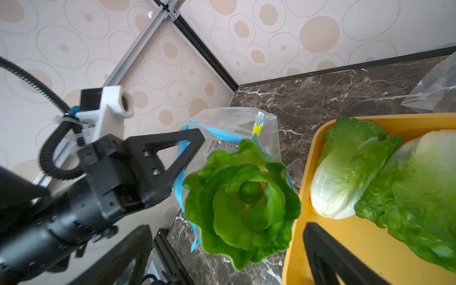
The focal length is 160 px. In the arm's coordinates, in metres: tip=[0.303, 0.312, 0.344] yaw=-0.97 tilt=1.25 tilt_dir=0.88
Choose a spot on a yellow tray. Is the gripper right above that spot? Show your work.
Yellow tray: pixel (383, 253)
Spot straight below the gripper: (341, 265)
Error right in the picture ≈ 0.068 m
Error up in the picture ≈ 0.013 m
Picture right, in the arm's axes = (cos(yaw), sin(yaw)) = (cos(-0.97), sin(-0.97)) = (0.565, -0.825)
Picture up, in the arm's axes = (-sin(yaw), cos(yaw)) = (0.825, 0.565)
Move = error right × picture right + error up × picture up = 0.068 × (0.565, -0.825) + 0.013 × (0.825, 0.565) = (0.049, -0.049) m
Target = tip + move = (0.303, 0.312) + (0.049, -0.049) = (0.352, 0.263) m
Distance to move = √(0.049² + (-0.049)²) = 0.069 m
Lined up (within 0.02 m)? 0.069 ≥ 0.02, so no
